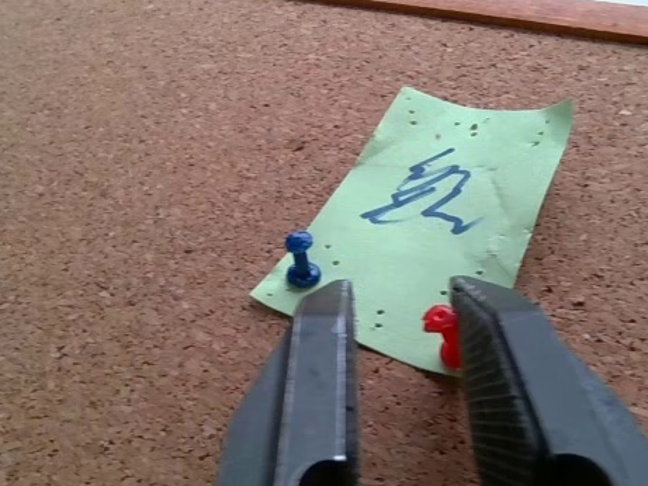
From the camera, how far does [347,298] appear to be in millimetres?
92

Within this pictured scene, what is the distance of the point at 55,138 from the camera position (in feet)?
0.58

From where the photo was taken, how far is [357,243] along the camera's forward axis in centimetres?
13.0

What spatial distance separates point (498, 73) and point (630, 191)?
5.7 centimetres

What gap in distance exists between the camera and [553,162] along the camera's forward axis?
0.14 meters

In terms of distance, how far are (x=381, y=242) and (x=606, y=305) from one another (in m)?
0.05

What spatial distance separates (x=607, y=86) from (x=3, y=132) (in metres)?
0.19

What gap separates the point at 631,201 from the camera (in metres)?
0.13

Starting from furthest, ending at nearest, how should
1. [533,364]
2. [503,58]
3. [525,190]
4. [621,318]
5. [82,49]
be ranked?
[82,49]
[503,58]
[525,190]
[621,318]
[533,364]

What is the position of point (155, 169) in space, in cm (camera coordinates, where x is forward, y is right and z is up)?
(15.9, -4.7, 2.1)

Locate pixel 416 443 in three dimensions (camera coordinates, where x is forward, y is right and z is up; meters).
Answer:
(0.098, 0.017, -0.036)

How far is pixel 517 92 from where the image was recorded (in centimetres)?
16.0

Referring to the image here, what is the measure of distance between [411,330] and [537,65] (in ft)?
0.33

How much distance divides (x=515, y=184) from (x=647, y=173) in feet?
0.11

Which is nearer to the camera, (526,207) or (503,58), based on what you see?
(526,207)

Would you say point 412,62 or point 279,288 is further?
point 412,62

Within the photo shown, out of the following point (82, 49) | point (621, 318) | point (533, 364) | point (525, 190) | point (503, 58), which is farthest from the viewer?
point (82, 49)

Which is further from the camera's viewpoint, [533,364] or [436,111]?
[436,111]

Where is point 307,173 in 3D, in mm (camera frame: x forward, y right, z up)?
(150, -4, 18)

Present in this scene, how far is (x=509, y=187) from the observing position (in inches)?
5.30

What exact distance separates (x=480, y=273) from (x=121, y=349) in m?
0.08

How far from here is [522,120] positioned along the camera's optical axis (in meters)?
0.15

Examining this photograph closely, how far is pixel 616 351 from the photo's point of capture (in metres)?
0.10
